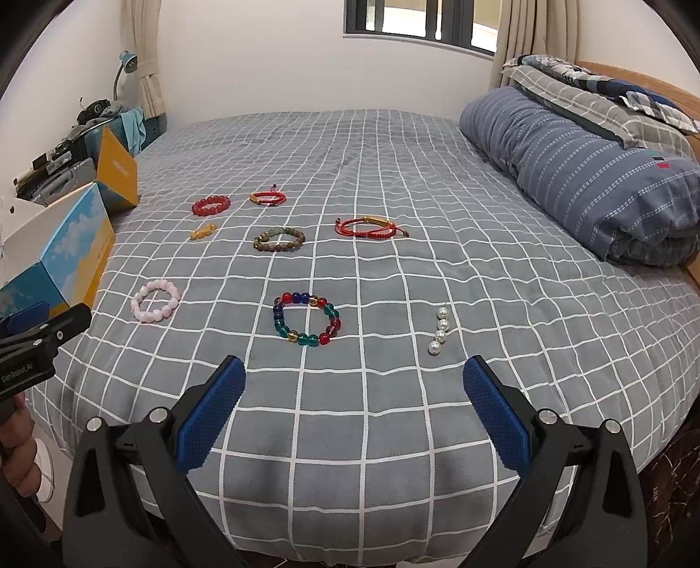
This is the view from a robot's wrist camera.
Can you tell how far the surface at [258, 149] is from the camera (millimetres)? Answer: 750
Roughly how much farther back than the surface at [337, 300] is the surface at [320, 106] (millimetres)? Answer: 764
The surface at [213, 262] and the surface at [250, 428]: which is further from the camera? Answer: surface at [213, 262]
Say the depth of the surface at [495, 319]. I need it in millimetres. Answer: 255
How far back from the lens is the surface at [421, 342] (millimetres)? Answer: 234
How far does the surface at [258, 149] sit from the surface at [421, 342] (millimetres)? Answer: 804
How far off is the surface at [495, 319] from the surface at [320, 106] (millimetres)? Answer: 1196
